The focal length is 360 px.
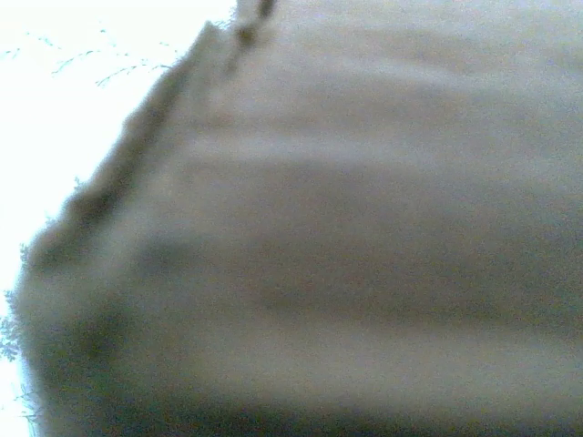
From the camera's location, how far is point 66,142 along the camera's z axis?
14.6cm

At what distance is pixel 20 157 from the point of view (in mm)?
148

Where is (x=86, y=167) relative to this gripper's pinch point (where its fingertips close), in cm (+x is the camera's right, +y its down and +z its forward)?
(-8.8, -5.6, 5.2)

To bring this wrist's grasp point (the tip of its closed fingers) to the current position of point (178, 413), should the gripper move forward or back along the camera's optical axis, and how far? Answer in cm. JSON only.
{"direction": "back", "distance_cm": 3.4}

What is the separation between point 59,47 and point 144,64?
0.037m

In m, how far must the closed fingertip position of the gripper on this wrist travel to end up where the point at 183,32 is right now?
0.129

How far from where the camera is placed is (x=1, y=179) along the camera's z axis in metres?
0.148

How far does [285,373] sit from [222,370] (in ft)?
0.043

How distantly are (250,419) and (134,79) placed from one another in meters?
0.138

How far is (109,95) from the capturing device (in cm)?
14.5

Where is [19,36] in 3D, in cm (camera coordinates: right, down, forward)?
(-11.4, -7.6, 14.6)

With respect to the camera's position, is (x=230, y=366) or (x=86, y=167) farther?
(x=86, y=167)

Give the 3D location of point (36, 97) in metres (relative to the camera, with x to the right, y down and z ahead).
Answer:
(-0.107, -0.051, 0.146)

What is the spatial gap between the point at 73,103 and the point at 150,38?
42mm

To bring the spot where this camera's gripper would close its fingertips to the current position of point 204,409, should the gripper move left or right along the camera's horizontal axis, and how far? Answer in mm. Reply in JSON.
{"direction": "left", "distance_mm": 17}

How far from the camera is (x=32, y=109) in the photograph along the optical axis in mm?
147

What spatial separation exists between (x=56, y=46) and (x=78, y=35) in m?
0.011

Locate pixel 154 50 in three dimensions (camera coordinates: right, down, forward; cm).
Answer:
(-5.7, -6.9, 14.3)

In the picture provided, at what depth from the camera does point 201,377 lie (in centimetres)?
7.2

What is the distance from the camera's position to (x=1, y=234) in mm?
149

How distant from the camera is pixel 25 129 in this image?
14.7cm

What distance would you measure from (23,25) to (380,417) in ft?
0.626

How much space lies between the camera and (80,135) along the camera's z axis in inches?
5.75

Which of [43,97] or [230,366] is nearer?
[230,366]

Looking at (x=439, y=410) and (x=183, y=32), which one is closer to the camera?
(x=439, y=410)
